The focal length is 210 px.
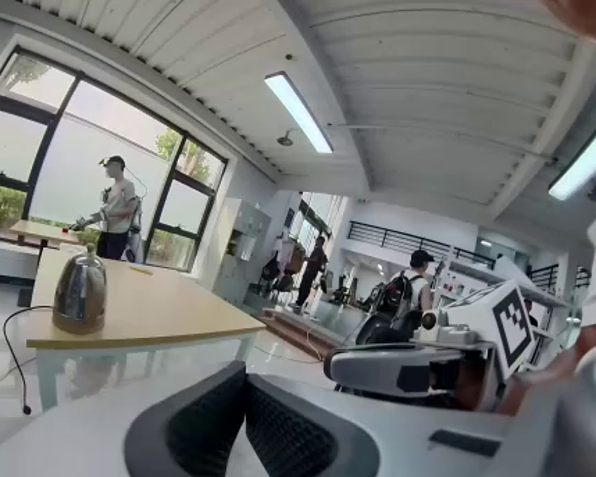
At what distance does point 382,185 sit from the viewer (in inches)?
141.32

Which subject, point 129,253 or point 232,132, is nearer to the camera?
point 129,253

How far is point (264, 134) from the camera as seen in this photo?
124.14 inches

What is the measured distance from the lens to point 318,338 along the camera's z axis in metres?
3.089

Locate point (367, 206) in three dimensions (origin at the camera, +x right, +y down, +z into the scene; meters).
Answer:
(1.921, -0.896, 5.962)

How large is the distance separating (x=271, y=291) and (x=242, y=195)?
218.2 cm

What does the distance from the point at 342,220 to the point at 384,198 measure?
1850 mm

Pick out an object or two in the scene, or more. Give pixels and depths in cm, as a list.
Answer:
- table [161,319]: 62.3 cm
- kettle [79,294]: 33.0 cm

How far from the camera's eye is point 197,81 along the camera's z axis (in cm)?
211.8

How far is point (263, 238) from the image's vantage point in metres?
3.839

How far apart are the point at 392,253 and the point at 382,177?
2.689 metres

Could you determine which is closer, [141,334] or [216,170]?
[141,334]

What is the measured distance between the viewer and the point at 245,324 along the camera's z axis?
0.925 meters

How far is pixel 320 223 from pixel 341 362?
524.6 cm

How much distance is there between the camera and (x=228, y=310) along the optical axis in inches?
40.51

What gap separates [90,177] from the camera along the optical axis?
1.774 meters

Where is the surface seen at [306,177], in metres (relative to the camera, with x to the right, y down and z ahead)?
(0.183, -1.201, 4.200)

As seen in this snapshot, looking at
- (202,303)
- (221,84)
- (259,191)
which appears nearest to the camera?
(202,303)
